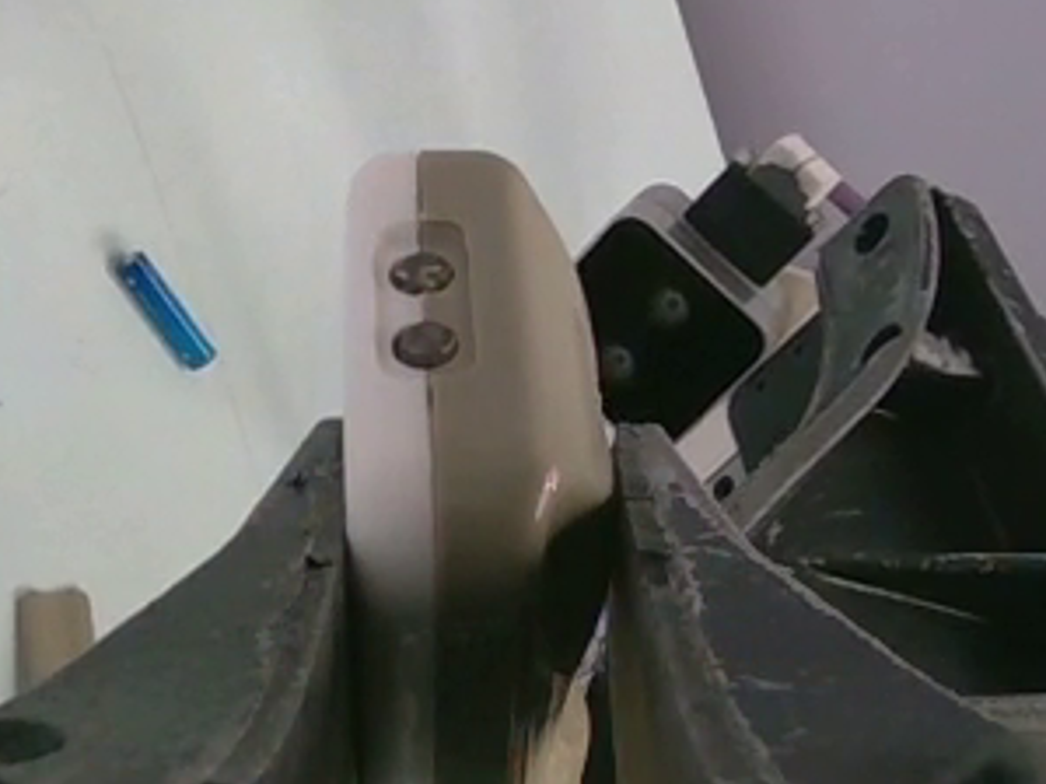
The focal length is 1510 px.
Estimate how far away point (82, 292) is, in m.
0.470
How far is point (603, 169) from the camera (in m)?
0.755
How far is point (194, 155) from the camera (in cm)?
52.4
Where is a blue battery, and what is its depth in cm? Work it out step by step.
Pixel: (194, 351)
Edges: (124, 256), (205, 366)
Span in pixels = √((205 − 124)² + (366 − 256)²) = 137 px
Real span ≈ 4.4 cm
Depth = focal length × real span / span in pixels = 1510 × 4.4 / 137 = 48.5 cm
